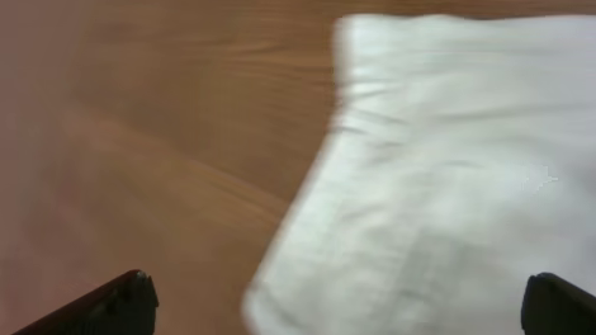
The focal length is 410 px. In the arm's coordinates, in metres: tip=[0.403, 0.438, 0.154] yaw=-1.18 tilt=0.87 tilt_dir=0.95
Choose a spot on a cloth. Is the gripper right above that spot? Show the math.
Cloth: pixel (535, 150)
Going straight down, the gripper lands at: (494, 275)
Error right in the image ≈ 0.028 m
Error up in the image ≈ 0.066 m
Image right, in the arm's axes = (cos(yaw), sin(yaw)) = (cos(-1.18), sin(-1.18)) = (0.381, -0.925)
Image up, in the arm's axes = (-sin(yaw), cos(yaw)) = (0.925, 0.381)
Move = error right × image right + error up × image up = 0.028 × (0.381, -0.925) + 0.066 × (0.925, 0.381) = (0.072, -0.001) m
Goal = tip + move = (0.403, 0.438) + (0.072, -0.001) = (0.475, 0.437) m
Length of the move = √(0.072² + (-0.001)²) = 0.072 m
Lined up (within 0.02 m)? 0.072 ≥ 0.02, so no
